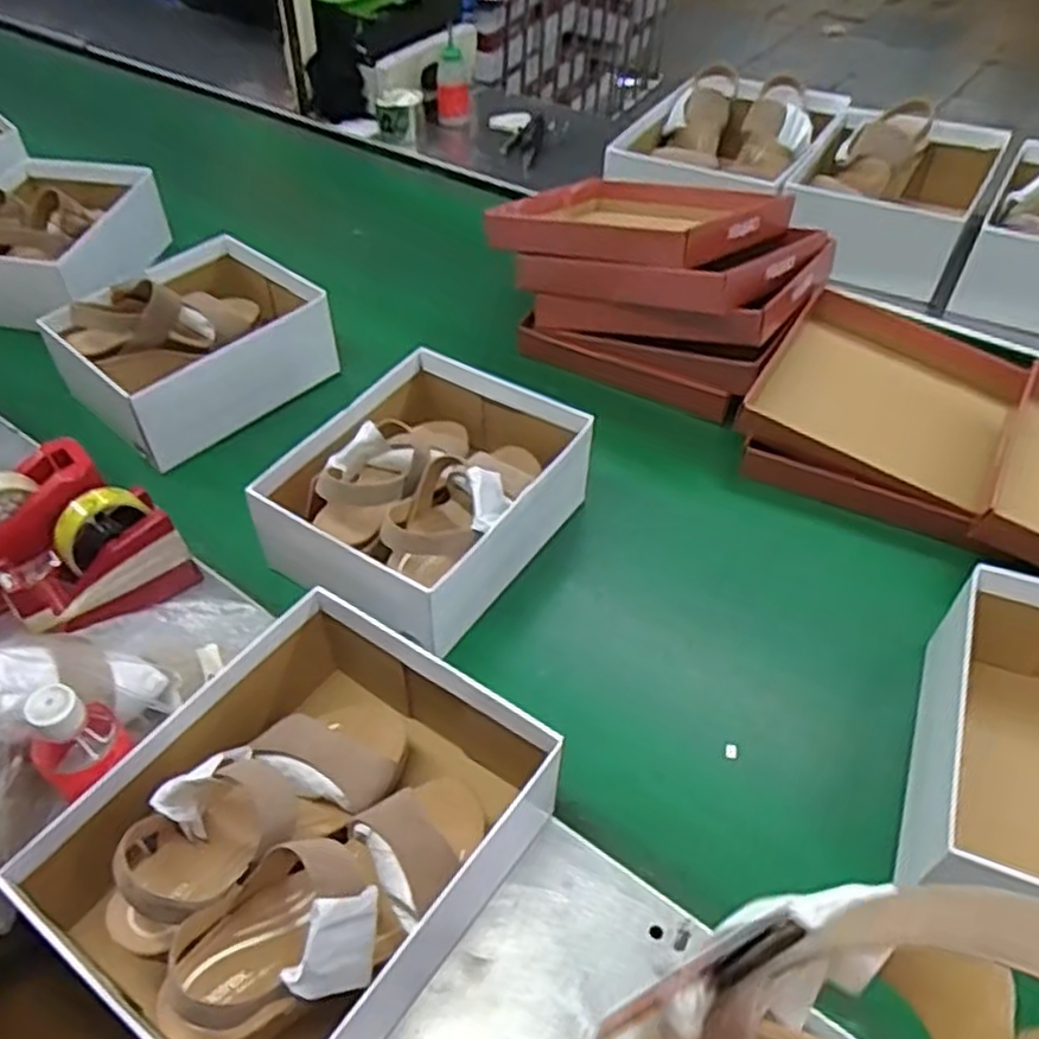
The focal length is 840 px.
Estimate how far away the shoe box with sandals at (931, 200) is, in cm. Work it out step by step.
Edges: (937, 118), (851, 289)
Real size ≈ 25.1 cm
Size in the image = √((937 − 851)² + (289 − 118)²) = 191 px
Distance from the camera = focal length × real size / size in the image = 840 × 25.1 / 191 = 110.4 cm
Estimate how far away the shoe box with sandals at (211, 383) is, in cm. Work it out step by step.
Edges: (85, 408), (310, 281)
Real size ≈ 30.0 cm
Size in the image = √((310 − 85)² + (408 − 281)²) = 258 px
Distance from the camera = focal length × real size / size in the image = 840 × 30.0 / 258 = 97.7 cm
